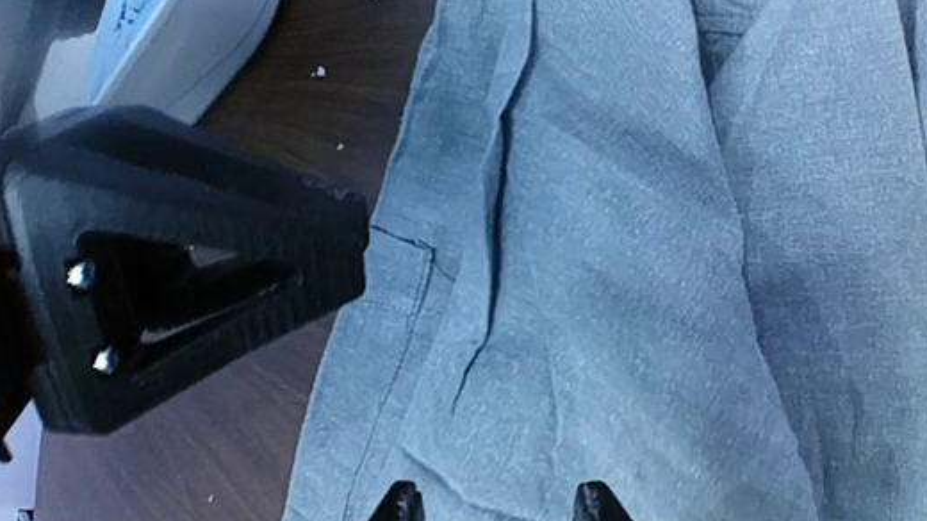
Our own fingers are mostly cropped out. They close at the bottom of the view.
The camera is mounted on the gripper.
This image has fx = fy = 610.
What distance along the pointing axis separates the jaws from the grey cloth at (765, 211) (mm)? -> Close to 64 mm.
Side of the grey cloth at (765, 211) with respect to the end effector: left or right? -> Right, no doubt.
